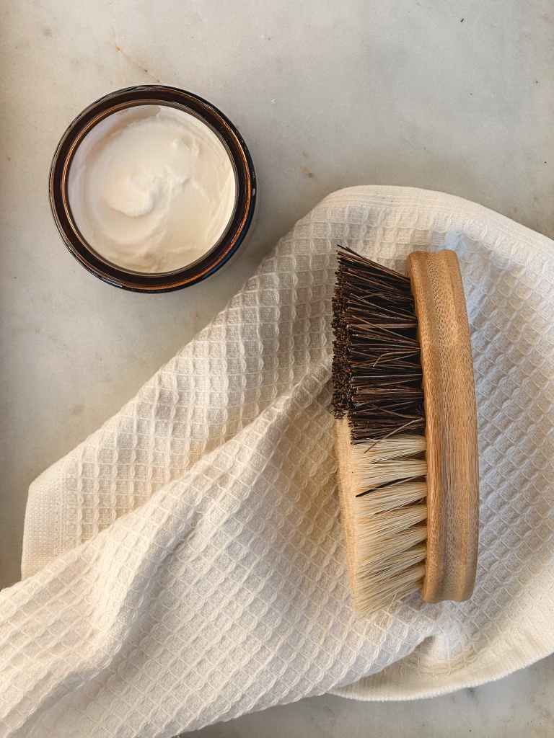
[request] the open jar how wide
(Unit: cm) Round it.
[reply] 8 cm
[request] How far is the dark brown bristle near <375, 350> from me, looking through this camera? (Unit: cm) Round it.
[reply] 36 cm
[request] Would the jar rim make it through a 4 cm-wide passage? Write 1 for yes and 0 for no.
[reply] 0
